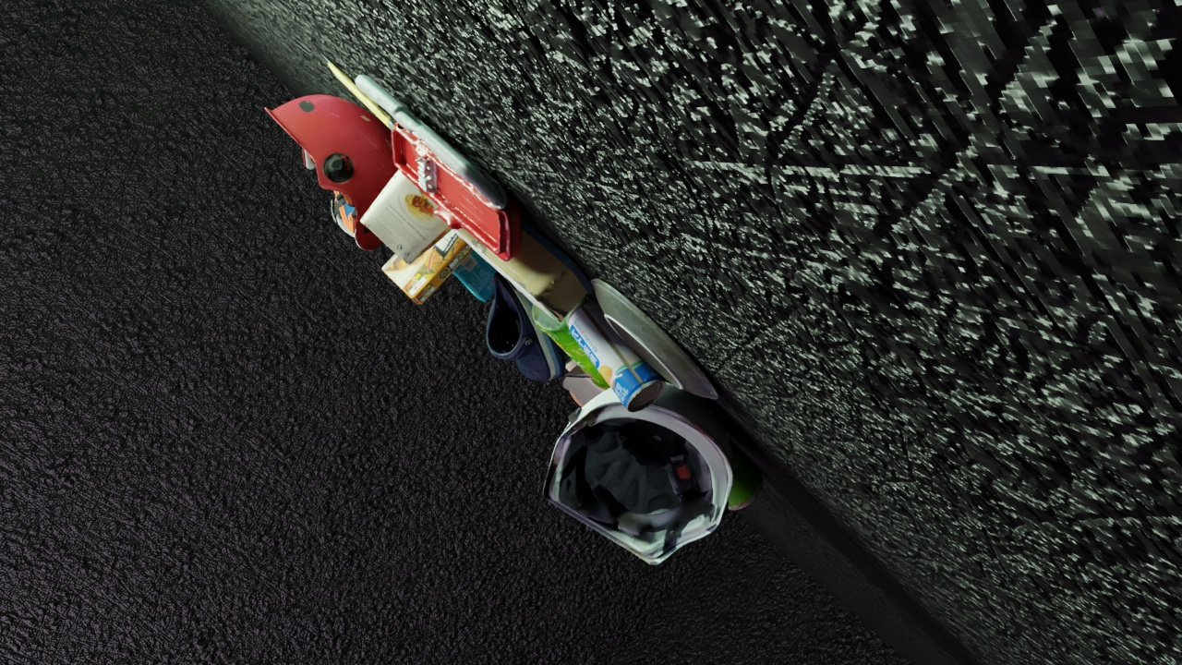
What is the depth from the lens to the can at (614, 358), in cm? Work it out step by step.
Edges: (573, 310), (653, 402)
True size parallel to the image plane ≈ 14.0 cm
Apparent size = √((653 - 573)² + (402 - 310)²) = 122 px
Focal length ≈ 850 px
Distance = focal length · true size / apparent size = 850 · 14.0 / 122 = 97.5 cm
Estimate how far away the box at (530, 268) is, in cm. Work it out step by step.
Edges: (457, 229), (561, 318)
True size parallel to the image plane ≈ 15.1 cm
Apparent size = √((561 - 457)² + (318 - 229)²) = 137 px
Distance = focal length · true size / apparent size = 850 · 15.1 / 137 = 93.7 cm
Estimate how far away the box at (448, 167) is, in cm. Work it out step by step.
Edges: (354, 81), (519, 221)
True size parallel to the image plane ≈ 22.0 cm
Apparent size = √((519 - 354)² + (221 - 81)²) = 216 px
Distance = focal length · true size / apparent size = 850 · 22.0 / 216 = 86.6 cm
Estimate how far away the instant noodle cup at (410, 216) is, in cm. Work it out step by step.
Edges: (381, 190), (437, 241)
True size parallel to the image plane ≈ 9.3 cm
Apparent size = √((437 - 381)² + (241 - 190)²) = 76 px
Distance = focal length · true size / apparent size = 850 · 9.3 / 76 = 104.0 cm
